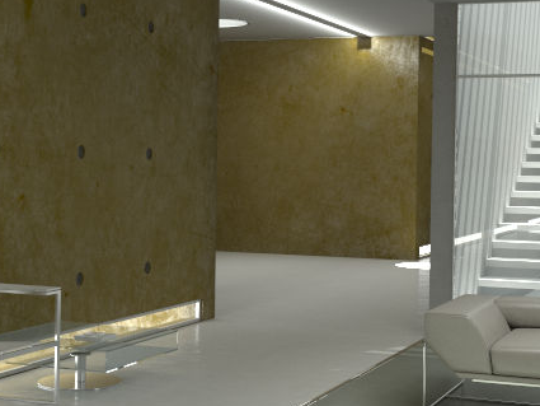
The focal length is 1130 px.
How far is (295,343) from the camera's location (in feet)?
28.8

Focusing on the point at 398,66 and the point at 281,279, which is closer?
the point at 281,279

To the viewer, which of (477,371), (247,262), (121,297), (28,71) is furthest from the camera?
(247,262)

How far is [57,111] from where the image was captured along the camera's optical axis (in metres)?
7.70

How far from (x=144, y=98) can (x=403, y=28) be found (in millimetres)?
7593

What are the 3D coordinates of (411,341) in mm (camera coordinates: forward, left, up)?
(8926, -1117, -1095)

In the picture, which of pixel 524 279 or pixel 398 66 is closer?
pixel 524 279

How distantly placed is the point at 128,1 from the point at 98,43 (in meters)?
0.57

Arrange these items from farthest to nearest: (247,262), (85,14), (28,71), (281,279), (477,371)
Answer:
(247,262), (281,279), (85,14), (28,71), (477,371)

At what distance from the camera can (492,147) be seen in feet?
29.2

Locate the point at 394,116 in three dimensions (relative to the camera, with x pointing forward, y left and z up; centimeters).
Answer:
(1658, -184, 128)

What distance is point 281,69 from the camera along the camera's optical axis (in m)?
17.2

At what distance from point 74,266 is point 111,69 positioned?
1.50 meters

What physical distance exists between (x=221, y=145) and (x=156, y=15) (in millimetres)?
8705

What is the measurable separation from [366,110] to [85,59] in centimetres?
916

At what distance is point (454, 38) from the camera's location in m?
9.00

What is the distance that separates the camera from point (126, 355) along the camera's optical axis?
674 cm

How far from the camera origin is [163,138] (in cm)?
912

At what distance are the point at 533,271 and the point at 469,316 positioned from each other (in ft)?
8.97

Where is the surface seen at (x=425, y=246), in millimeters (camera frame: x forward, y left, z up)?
(17123, -2359, -656)

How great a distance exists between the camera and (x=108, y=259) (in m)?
8.38

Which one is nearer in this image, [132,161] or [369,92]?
[132,161]

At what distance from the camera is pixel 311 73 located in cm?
1705
